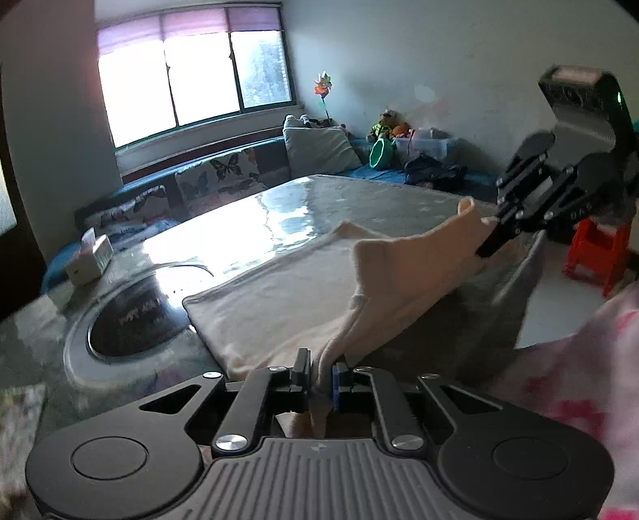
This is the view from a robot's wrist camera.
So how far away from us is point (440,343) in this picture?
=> I'd say 0.249 metres.
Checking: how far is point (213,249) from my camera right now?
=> The depth is 0.522 metres.
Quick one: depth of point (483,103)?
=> Somewhere near 1.660 metres.
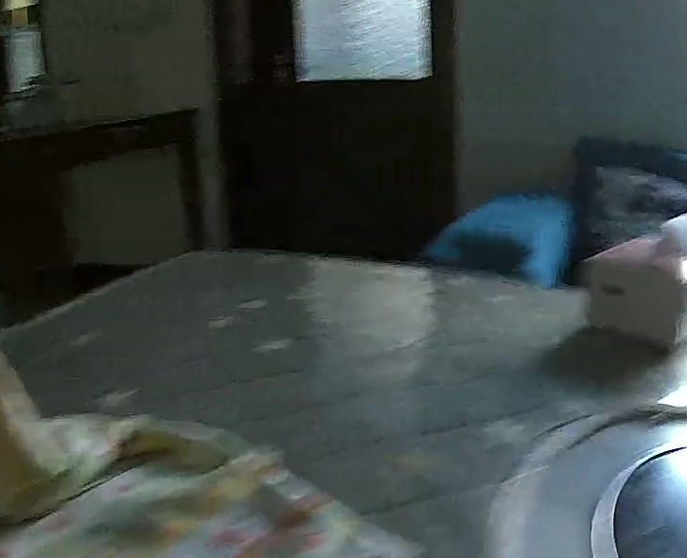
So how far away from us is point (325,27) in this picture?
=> I'd say 2.594 metres.
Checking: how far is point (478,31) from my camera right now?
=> The depth is 2.048 metres.
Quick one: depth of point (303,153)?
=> Somewhere near 2.555 metres.
